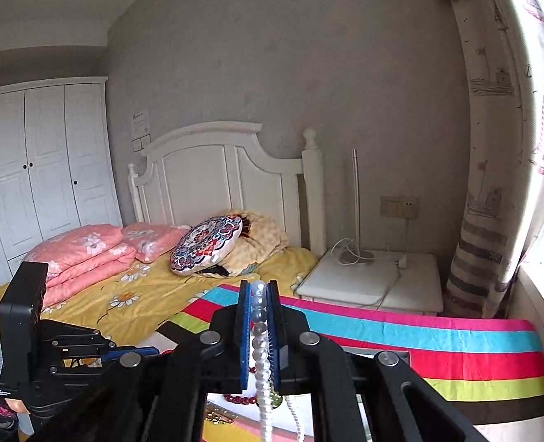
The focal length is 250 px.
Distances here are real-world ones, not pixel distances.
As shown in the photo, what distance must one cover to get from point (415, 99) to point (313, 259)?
0.839 m

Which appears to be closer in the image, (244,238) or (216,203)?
(244,238)

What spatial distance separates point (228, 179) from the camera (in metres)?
1.354

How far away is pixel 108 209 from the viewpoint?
6.729ft

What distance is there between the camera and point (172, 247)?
4.708 feet

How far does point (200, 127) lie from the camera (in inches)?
51.64

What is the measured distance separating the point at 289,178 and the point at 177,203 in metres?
0.851

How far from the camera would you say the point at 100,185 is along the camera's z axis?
6.404 feet

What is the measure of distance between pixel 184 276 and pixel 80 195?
1.543 m

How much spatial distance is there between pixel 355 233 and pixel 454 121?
693 millimetres

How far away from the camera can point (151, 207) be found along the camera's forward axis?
1787mm

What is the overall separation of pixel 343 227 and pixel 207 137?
86.9cm

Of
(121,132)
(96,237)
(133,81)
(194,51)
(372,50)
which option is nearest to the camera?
(372,50)

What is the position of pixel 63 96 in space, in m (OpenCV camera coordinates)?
(-1.830, -1.139, 1.483)

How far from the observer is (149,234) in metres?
1.496

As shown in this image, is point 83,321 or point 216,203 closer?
point 83,321

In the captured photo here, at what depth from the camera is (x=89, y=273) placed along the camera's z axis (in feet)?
3.398

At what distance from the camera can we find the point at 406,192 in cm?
97.4

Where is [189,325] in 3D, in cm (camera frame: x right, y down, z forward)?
(-17.9, 23.1, 50.4)

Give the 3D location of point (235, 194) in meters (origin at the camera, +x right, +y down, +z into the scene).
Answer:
(-0.197, -0.143, 1.357)

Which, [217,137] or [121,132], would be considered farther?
[121,132]

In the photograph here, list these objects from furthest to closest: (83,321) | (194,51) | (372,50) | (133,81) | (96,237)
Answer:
(133,81)
(194,51)
(96,237)
(372,50)
(83,321)

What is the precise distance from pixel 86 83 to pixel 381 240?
8.851ft
